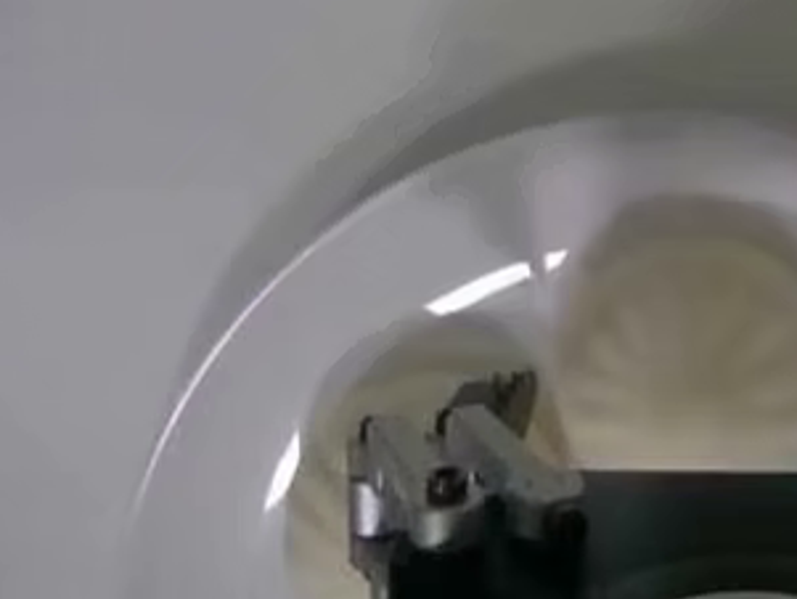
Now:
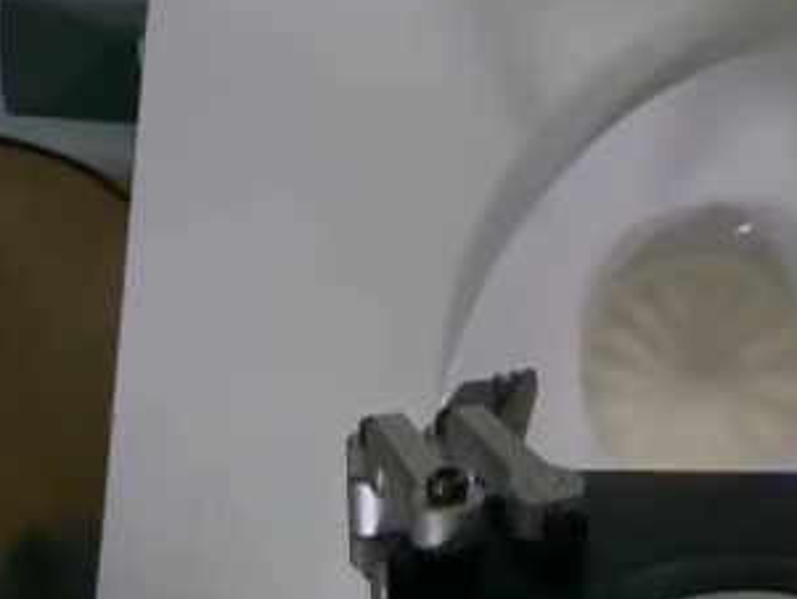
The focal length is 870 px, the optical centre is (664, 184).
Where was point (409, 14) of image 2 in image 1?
[114, 68]
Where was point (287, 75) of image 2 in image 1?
out of view
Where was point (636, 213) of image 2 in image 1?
[369, 323]
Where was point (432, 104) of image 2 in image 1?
[143, 178]
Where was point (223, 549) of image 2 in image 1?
out of view
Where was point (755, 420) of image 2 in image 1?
hidden
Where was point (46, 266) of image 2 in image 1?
out of view
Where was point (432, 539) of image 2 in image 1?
on the gripper
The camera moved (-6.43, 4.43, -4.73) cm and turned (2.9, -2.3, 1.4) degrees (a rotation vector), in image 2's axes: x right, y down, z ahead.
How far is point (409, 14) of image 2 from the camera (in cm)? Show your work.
In image 1: (114, 68)
Lens distortion: small
With the camera's turn undone = (114, 68) rotated by (-2.9, 2.3, -1.4) degrees = (162, 127)
Disparity in x = 162 - 409 = -247 px
Pixels from centre = 162 - 664 = -502 px
Depth = (focal length * move right - pixels from centre * move ahead) / disparity = (870 * (-6.43) - (-502) * (-4.73)) / (-247) = (-5594.1 - 2374.46) / (-247) = -7968.56 / (-247) = 32.3 cm
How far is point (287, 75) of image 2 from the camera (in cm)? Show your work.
In image 1: out of view, so can't triangulate
Estimated depth: about 32.0 cm
